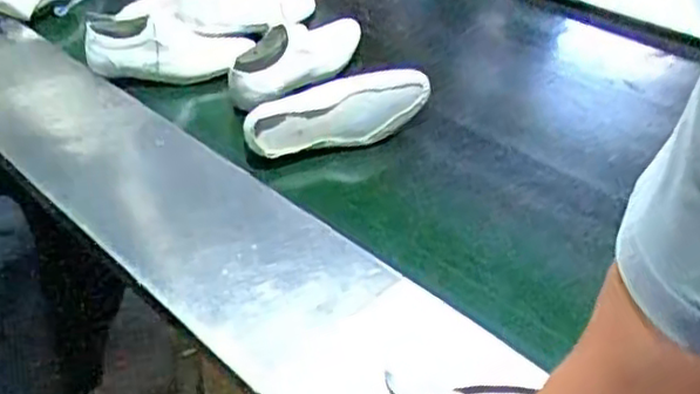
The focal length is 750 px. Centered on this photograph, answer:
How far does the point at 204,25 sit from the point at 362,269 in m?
0.647

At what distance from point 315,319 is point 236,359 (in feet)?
0.348

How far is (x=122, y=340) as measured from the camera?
4.200 feet

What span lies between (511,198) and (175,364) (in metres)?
0.676

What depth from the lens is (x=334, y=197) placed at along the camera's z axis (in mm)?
1148

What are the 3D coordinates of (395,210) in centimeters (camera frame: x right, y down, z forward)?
(6.6, 1.9, 108.1)

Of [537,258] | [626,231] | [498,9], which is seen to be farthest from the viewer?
[498,9]

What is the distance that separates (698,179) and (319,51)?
3.560ft

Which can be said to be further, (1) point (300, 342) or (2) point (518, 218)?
(2) point (518, 218)

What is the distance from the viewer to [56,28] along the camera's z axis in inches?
60.65

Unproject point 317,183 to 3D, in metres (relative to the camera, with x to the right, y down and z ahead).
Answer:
(-0.050, -0.021, 1.153)

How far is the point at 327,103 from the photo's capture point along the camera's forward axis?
1.151 meters

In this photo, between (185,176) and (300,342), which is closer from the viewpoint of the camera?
(300,342)

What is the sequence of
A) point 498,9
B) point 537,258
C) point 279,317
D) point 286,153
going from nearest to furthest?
point 279,317 < point 537,258 < point 286,153 < point 498,9

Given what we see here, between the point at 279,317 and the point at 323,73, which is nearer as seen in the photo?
the point at 279,317

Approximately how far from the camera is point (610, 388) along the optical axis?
0.353 meters

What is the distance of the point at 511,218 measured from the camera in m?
1.062

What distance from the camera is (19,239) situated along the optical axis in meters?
1.144

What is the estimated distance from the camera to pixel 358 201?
1139mm

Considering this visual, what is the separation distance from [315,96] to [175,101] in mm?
276

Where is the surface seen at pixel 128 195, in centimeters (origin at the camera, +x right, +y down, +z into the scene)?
(-31.7, -0.3, 107.6)

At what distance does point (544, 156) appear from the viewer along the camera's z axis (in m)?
1.141

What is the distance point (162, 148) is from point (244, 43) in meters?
0.338
